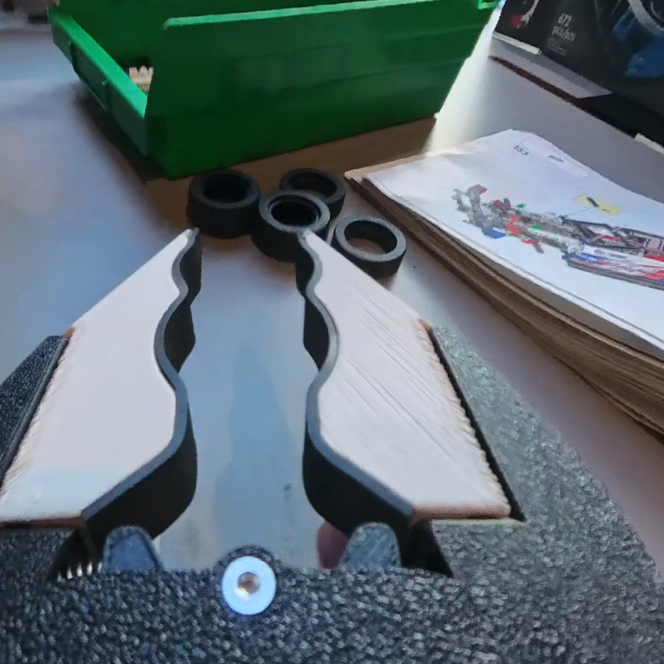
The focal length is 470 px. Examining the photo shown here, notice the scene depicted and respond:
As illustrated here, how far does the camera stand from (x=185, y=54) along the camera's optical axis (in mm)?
229

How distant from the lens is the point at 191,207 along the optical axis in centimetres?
26.1

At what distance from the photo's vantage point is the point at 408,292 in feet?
0.89

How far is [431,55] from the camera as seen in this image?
0.36 m

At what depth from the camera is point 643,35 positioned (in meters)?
0.50

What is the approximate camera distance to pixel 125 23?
0.36 m

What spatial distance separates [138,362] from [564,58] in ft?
2.17

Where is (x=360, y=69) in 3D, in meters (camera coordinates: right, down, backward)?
(0.018, -0.186, -0.321)

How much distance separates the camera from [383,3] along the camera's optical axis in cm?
29.0

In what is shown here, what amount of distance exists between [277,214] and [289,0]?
31.6cm

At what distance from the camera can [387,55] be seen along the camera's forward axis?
327 millimetres

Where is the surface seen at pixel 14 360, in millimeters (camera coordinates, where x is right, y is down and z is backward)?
(-142, 13, -191)

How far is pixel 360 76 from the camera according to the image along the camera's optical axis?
1.074ft

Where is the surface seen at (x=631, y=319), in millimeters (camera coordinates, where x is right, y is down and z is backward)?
(130, -8, -239)
